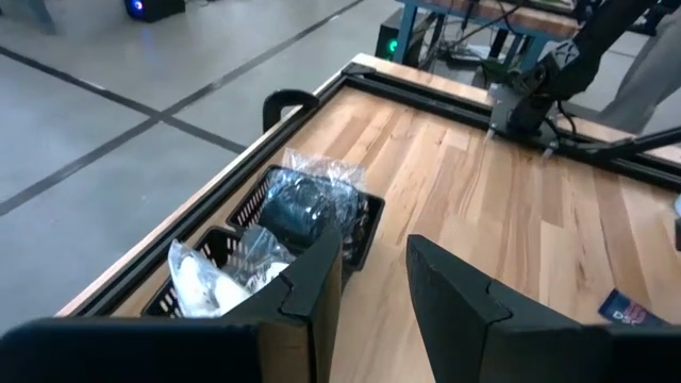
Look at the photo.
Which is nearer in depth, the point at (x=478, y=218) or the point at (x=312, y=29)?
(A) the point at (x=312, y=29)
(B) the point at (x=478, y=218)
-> (B)
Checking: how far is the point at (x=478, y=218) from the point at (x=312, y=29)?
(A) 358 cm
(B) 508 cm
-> (A)
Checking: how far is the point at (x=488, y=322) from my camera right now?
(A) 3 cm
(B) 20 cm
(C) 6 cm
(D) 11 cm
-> (C)
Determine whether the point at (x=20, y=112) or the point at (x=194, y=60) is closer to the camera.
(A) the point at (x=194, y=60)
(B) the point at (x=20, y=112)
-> (B)
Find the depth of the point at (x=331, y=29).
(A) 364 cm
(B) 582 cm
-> (A)
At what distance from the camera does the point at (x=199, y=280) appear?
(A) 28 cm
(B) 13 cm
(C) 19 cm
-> (A)
